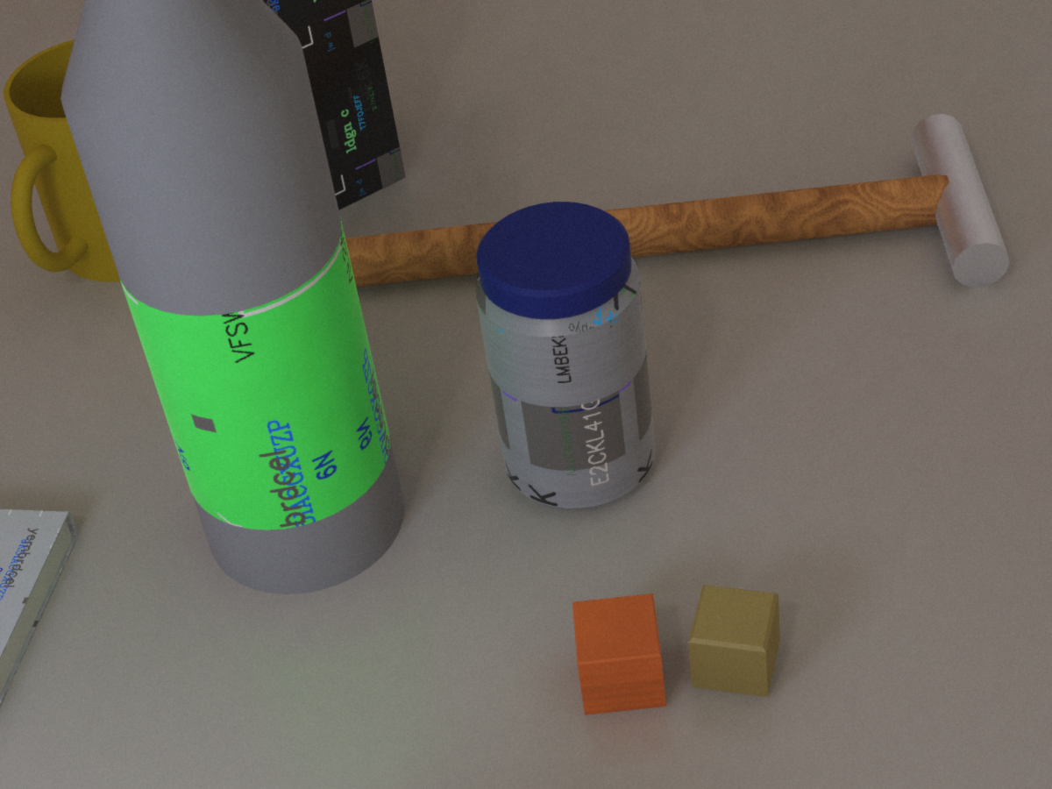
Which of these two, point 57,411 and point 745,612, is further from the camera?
point 57,411

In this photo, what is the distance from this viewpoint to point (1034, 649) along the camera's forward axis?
0.71 meters

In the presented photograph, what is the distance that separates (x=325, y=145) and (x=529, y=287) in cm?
27.5

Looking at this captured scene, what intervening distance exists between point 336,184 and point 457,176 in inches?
2.67

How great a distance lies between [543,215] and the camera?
75.3 cm

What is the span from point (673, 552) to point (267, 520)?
171 millimetres

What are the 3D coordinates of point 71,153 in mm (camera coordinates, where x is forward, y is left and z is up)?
(907, 225, 119)

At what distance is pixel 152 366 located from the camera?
72.0 centimetres

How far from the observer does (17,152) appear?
1.07m

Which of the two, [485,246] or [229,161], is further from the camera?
[485,246]

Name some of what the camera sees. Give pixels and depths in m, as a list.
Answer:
- block (618,654): 0.695 m
- hammer (757,220): 0.905 m

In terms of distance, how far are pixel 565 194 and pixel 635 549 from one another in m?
0.26

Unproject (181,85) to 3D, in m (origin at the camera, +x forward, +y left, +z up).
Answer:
(0.622, 0.117, 0.105)

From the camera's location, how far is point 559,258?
0.73 m

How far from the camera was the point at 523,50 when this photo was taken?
3.563ft

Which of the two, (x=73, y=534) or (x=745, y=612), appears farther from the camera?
(x=73, y=534)

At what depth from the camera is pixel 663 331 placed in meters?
0.88

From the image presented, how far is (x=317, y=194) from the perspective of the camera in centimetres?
67.8
